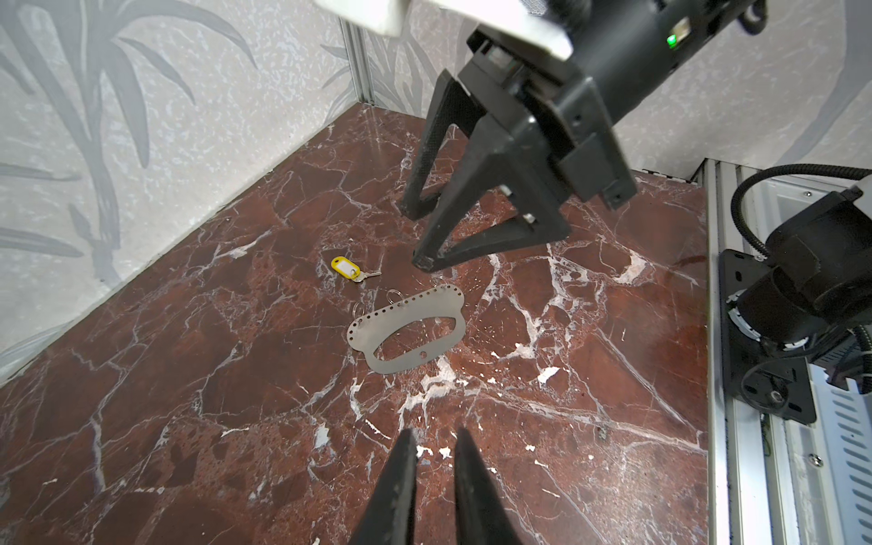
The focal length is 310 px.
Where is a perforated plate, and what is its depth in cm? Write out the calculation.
Pixel: (396, 318)
Opposite edges: (361, 352), (461, 312)
Size in the image = √((461 − 361)² + (352 − 312)²) = 108 px
Real size ≈ 12.7 cm
Depth = focal length × real size / size in the image = 310 × 12.7 / 108 = 36.5 cm
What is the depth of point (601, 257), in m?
0.425
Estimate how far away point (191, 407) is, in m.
0.329
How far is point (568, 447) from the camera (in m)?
0.293
